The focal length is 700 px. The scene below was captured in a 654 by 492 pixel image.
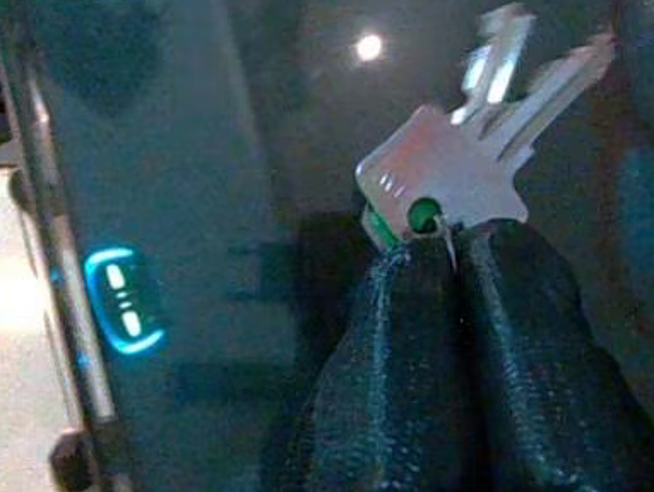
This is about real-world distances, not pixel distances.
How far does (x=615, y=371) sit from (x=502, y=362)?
0.044 feet

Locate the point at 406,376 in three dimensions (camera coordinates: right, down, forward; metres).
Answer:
(0.008, 0.012, 0.065)

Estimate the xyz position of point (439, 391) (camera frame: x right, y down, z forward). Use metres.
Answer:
(0.010, 0.013, 0.064)

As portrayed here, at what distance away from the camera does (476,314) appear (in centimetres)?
7.4

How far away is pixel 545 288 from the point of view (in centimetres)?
7.5

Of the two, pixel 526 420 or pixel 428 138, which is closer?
pixel 526 420

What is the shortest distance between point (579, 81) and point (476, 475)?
86 millimetres

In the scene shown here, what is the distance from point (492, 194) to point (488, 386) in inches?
2.10

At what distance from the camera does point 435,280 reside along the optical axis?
0.260 ft

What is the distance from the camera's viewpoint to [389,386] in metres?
0.064

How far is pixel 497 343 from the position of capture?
0.223 ft

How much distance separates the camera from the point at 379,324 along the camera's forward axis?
73mm

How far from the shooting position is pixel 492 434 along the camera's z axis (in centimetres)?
6.4

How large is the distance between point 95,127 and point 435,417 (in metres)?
0.101

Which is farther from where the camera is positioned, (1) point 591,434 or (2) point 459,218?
(2) point 459,218

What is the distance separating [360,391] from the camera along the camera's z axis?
0.065 metres

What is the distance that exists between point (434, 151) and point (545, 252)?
0.036 m

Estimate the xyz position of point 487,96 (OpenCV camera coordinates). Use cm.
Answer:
(2.9, -2.7, 12.3)

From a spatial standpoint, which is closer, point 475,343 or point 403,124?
point 475,343

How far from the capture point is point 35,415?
2.281 feet

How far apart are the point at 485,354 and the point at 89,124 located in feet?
0.325
